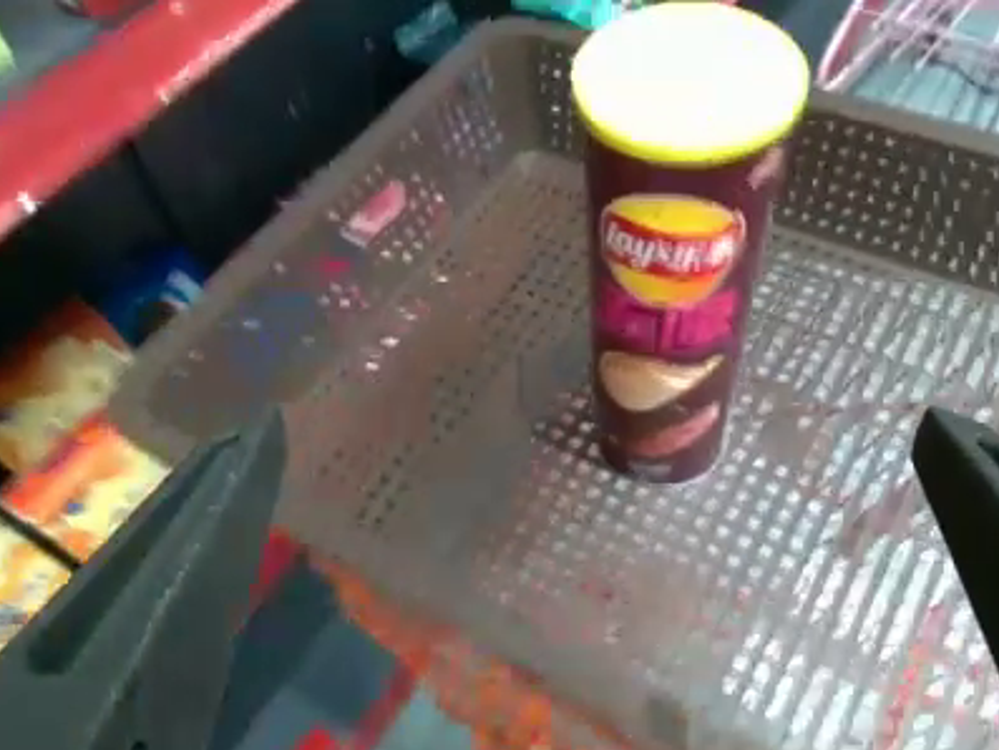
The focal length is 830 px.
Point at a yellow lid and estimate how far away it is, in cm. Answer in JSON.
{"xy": [693, 76], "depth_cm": 23.5}
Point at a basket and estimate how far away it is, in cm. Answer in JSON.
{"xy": [715, 625], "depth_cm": 36.9}
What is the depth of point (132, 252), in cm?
68.4
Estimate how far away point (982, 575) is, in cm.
10.7
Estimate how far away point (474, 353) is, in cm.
44.3
